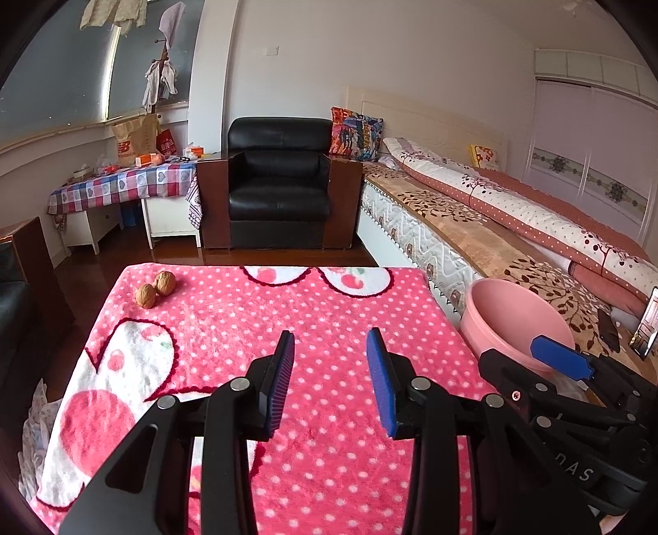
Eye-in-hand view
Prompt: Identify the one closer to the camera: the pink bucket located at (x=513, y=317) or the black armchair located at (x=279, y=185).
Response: The pink bucket.

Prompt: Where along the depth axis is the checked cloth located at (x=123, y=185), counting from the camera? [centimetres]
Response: 106.1 centimetres.

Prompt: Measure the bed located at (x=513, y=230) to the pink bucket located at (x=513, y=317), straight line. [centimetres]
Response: 45.5 centimetres.

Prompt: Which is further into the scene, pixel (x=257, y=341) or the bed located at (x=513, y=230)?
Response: The bed located at (x=513, y=230).

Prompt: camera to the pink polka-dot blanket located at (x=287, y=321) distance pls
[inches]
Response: 12.5 inches.

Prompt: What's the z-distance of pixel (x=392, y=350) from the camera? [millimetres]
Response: 293 millimetres.

